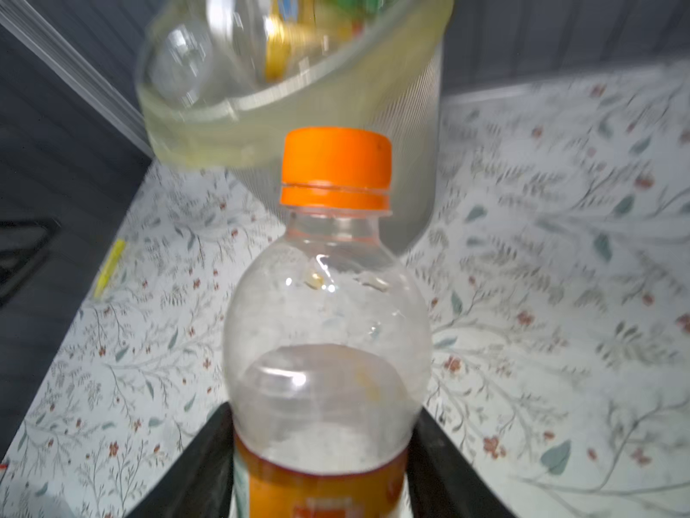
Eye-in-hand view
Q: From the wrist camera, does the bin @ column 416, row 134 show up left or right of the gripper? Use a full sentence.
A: Aligning the TCP with the bin @ column 416, row 134 requires a shift to the right.
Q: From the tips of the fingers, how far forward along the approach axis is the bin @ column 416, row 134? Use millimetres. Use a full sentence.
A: The remaining forward travel before the fingers are even with the bin @ column 416, row 134 is 205 millimeters.
